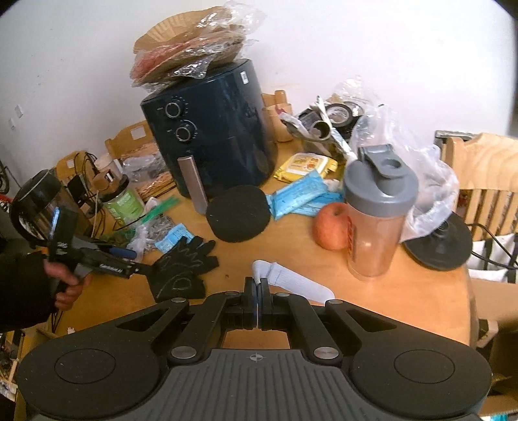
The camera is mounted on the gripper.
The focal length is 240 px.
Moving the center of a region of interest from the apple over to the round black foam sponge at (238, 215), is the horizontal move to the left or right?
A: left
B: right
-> A
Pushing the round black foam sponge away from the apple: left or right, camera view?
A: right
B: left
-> B
